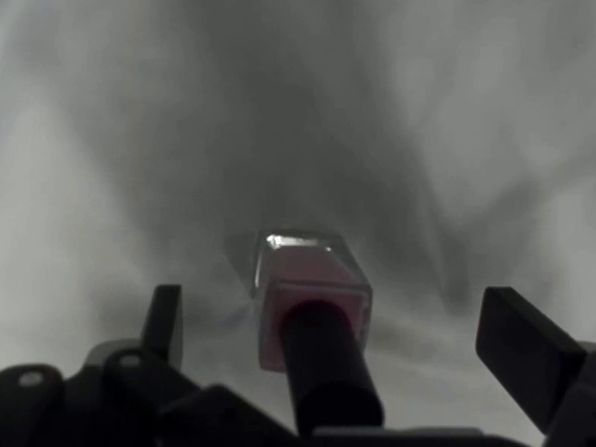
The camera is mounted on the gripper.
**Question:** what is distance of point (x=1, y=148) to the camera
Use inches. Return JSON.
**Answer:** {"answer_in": 6.4}

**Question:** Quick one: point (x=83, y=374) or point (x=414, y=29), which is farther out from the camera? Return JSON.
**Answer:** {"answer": "point (x=414, y=29)"}

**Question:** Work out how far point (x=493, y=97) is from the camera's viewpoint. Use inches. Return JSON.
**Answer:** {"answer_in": 6.9}

